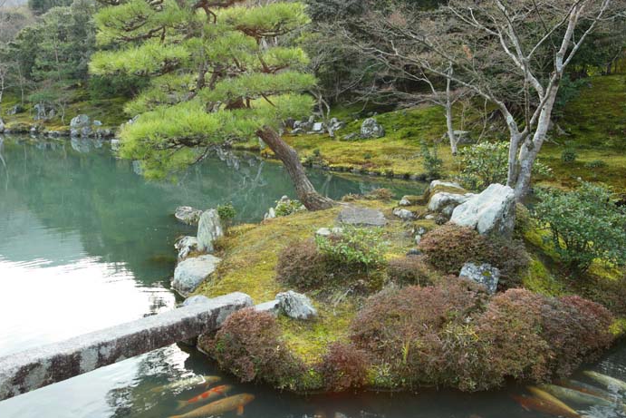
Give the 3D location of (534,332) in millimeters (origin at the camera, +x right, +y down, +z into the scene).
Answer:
(3346, 1852, 8056)

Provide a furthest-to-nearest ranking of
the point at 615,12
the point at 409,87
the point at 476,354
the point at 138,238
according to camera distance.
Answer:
the point at 409,87 → the point at 615,12 → the point at 138,238 → the point at 476,354

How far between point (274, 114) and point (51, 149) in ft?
109

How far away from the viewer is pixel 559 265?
1084 cm

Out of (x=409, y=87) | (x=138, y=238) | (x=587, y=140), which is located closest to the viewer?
(x=138, y=238)

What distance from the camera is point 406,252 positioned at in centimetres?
1074

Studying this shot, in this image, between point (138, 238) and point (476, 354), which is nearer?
point (476, 354)

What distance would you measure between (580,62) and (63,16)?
5021cm

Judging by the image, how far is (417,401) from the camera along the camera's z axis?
741cm

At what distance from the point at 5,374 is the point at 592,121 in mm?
28821

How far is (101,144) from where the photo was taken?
138 ft

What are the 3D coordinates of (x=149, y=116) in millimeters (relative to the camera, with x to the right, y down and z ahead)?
(-3725, -2107, 11423)

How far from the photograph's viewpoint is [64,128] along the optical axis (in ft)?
157

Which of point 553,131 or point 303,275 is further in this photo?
point 553,131

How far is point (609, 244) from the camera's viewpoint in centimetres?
1004

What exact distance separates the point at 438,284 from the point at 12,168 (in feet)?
98.3

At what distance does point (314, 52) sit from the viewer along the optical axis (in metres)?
32.8

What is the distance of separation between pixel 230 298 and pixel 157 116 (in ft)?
16.7

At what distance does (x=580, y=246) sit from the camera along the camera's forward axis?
10.5m

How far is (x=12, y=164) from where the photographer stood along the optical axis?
104 feet

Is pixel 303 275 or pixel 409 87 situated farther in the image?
pixel 409 87

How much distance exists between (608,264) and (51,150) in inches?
1521

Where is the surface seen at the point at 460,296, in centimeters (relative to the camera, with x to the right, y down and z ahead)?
(235, 139, 843)
